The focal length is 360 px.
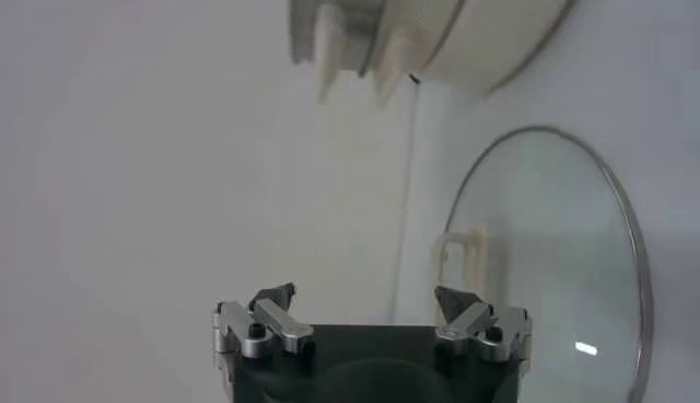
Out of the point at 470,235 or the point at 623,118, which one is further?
the point at 470,235

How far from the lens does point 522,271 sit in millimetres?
302

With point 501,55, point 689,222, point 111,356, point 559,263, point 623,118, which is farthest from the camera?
point 111,356

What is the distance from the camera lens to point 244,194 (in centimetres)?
65.7

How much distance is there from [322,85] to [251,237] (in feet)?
1.32

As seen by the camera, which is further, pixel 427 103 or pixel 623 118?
pixel 427 103

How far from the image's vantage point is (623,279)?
0.691ft

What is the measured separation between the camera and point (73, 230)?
62.2 centimetres

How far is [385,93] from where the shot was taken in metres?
0.33

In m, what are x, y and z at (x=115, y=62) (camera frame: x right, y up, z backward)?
(-0.424, 0.260, -0.646)

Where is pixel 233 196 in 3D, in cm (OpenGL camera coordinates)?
(-21.1, 2.0, -65.4)

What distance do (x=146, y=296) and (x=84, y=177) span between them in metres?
0.23

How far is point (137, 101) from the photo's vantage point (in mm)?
649

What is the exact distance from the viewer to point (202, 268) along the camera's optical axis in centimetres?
63.8

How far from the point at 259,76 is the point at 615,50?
1.901 ft

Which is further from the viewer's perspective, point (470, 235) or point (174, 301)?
point (174, 301)

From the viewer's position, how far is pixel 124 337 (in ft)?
2.02

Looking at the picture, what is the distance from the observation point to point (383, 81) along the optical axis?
32.9cm

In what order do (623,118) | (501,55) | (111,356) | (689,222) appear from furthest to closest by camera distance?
1. (111,356)
2. (501,55)
3. (623,118)
4. (689,222)

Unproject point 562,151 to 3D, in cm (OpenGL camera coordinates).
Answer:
(16.1, 4.2, -27.1)

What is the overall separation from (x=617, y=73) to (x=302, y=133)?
520mm

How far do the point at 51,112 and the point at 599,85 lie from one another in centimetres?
79.8

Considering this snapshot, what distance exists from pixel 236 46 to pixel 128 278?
463 mm
